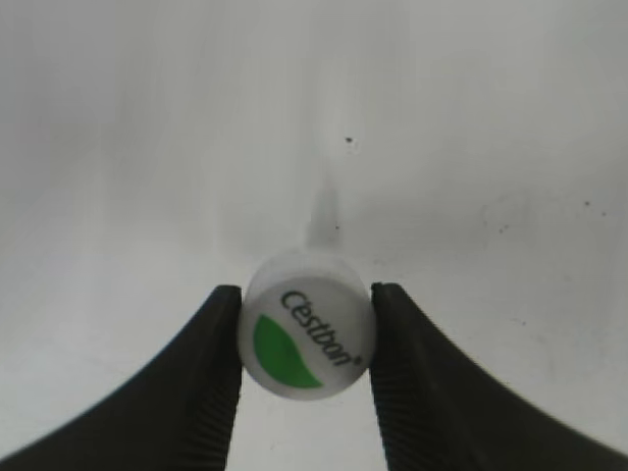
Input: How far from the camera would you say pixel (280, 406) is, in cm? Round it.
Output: 14
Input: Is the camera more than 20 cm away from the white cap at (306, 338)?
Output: nope
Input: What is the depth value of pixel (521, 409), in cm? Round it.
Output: 7
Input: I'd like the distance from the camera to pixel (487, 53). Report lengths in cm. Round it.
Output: 12
